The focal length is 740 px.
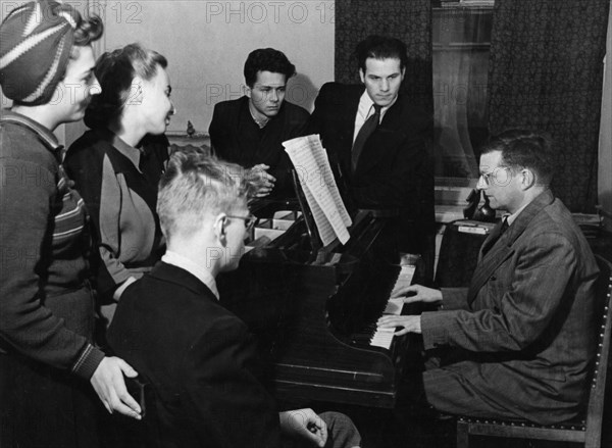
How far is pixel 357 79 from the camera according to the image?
4.45m

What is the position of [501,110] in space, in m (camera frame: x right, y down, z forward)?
(1.15, -0.67, 4.38)

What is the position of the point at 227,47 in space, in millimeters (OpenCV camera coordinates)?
(-485, -1098, 4625)

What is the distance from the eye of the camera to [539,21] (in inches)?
167

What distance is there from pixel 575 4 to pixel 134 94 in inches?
113

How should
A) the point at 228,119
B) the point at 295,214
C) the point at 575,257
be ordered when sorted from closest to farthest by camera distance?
the point at 575,257
the point at 295,214
the point at 228,119

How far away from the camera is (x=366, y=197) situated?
3.50 meters

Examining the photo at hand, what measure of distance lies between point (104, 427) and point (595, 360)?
1.60 metres

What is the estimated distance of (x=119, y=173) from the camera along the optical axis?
2.30 m

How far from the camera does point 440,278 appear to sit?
432 centimetres

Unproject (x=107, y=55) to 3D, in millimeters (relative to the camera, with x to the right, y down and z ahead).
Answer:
(-644, -546, 2412)

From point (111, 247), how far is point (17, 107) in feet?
1.75

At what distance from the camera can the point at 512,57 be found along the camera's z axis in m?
4.30

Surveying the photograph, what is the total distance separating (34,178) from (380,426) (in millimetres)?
2199

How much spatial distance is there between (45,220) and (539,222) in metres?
1.59

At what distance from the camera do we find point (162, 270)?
1.72 metres

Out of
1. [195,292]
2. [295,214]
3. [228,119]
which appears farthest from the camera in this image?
[228,119]

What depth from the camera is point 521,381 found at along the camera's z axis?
252 cm

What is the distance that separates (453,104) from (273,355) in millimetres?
2812

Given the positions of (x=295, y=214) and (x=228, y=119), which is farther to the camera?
(x=228, y=119)

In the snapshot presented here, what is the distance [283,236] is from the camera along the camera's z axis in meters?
2.60

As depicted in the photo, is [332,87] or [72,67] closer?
[72,67]

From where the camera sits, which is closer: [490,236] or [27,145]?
[27,145]
